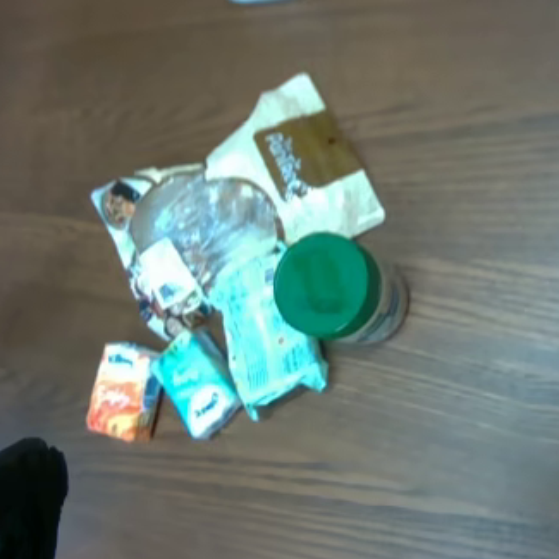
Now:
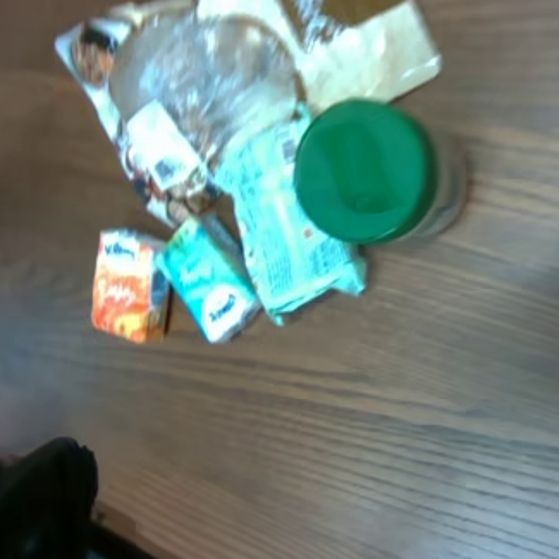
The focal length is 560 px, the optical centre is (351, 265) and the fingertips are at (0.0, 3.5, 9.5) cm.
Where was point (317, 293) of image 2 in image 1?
[287, 388]
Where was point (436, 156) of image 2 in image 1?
[378, 272]
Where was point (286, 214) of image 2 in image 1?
[264, 325]
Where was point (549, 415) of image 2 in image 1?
[478, 489]
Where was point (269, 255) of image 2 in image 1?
[249, 358]
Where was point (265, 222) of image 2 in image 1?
[247, 332]
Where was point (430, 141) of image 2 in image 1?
[374, 262]
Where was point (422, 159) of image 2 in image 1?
[367, 273]
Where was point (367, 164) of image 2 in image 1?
[327, 277]
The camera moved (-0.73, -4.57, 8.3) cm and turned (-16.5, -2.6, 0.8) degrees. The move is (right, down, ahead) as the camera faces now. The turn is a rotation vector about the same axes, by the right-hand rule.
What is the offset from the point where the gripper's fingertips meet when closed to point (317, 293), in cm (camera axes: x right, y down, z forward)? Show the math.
Match in image 1: (287, 388)
Lens distortion: small
With the camera's turn undone = (287, 388) rotated by (16.5, 2.6, -0.8) degrees = (314, 225)
Disparity in y = 225 - 293 = -68 px
Pixels from centre = 225 - 265 = -40 px
Depth = (focal length · move down - pixels from centre · move ahead) / disparity = (560 · (-4.57) - (-40) · 8.3) / (-68) = (-2559.2 - (-332)) / (-68) = -2227.2 / (-68) = 32.8 cm
Right of the camera = (x - centre x) · depth / focal length = (317 - 351) · 32.8 / 560 = -2.0 cm
Down from the camera = (y - centre y) · depth / focal length = (293 - 265) · 32.8 / 560 = 1.6 cm
Offset = (right, down, depth) - fingertips = (-2.0, 1.6, 32.8) - (0.0, 3.5, 9.5) = (-2.0, -1.9, 23.3) cm
Between the fingers? no
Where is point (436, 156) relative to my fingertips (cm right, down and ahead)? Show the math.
Match in image 1: (378, 272)
Lens distortion: small
With the camera's turn undone = (378, 272) rotated by (16.5, 2.6, -0.8) degrees = (404, 106)
Disparity in y = 106 - 156 = -50 px
Pixels from centre = 106 - 265 = -159 px
Depth = (focal length · move down - pixels from centre · move ahead) / disparity = (560 · (-4.57) - (-159) · 8.3) / (-50) = (-2559.2 - (-1319.7)) / (-50) = -1239.5 / (-50) = 24.8 cm
Right of the camera = (x - centre x) · depth / focal length = (436 - 351) · 24.8 / 560 = 3.8 cm
Down from the camera = (y - centre y) · depth / focal length = (156 - 265) · 24.8 / 560 = -4.8 cm
Offset = (right, down, depth) - fingertips = (3.8, -4.8, 24.8) - (0.0, 3.5, 9.5) = (3.8, -8.3, 15.3) cm
Between the fingers? no
